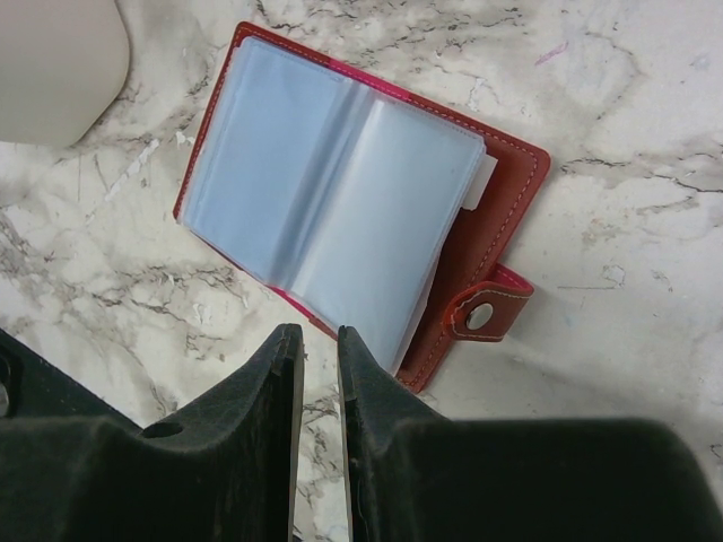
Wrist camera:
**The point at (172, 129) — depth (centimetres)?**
Close to 26 cm.

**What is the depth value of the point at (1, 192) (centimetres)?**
35 cm.

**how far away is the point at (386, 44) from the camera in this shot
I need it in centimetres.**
Somewhere near 20 cm.

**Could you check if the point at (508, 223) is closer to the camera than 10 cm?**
Nope.

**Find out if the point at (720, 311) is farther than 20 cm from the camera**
Nope.

